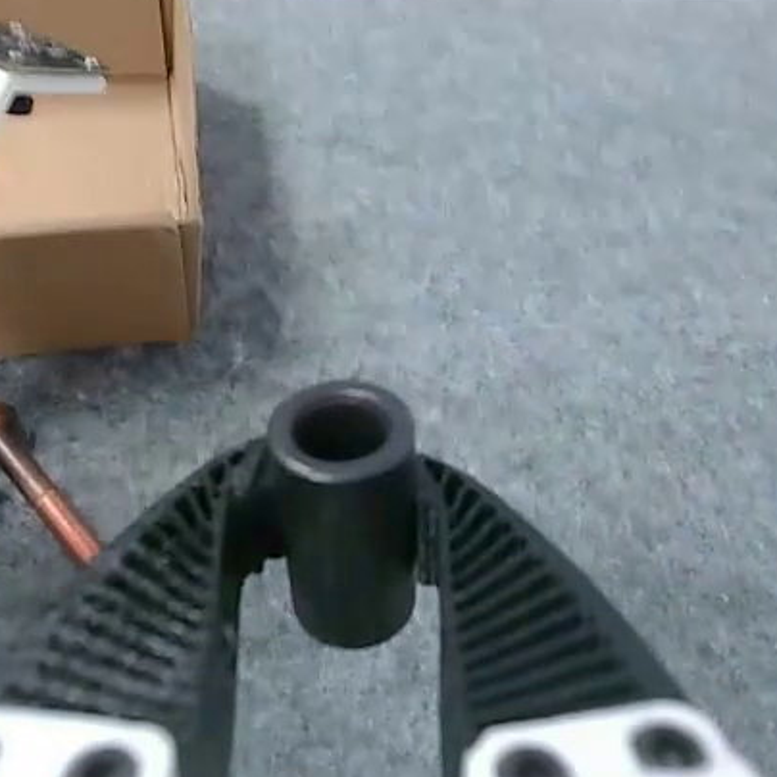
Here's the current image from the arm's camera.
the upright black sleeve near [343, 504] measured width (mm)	19
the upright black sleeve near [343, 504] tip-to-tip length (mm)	42
